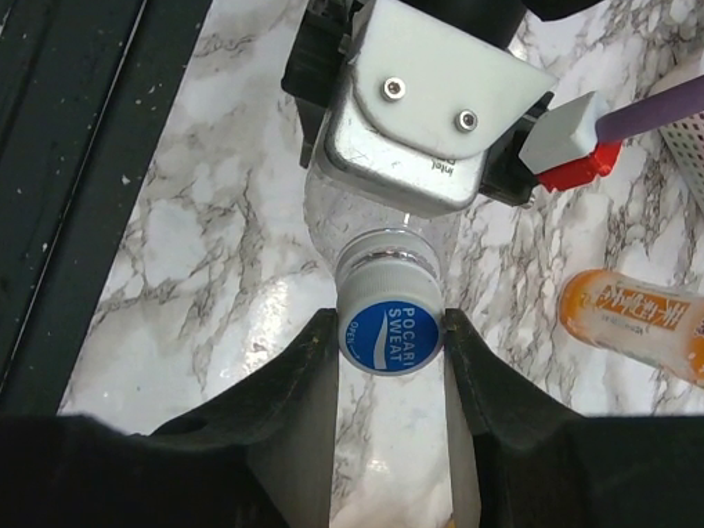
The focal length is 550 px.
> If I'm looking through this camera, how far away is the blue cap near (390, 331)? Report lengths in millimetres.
142mm.
